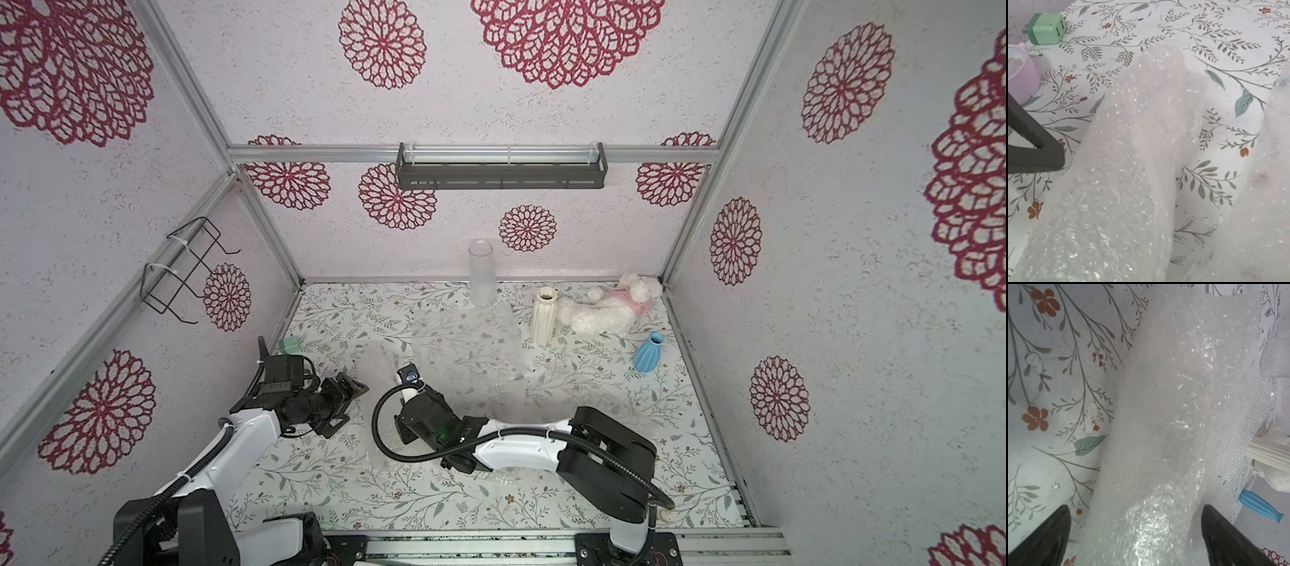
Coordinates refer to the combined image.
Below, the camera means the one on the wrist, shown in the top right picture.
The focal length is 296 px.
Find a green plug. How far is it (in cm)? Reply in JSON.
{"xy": [1045, 28], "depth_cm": 42.4}
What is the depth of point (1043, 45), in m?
0.446
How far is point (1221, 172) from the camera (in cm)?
27.2
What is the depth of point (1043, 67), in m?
0.413
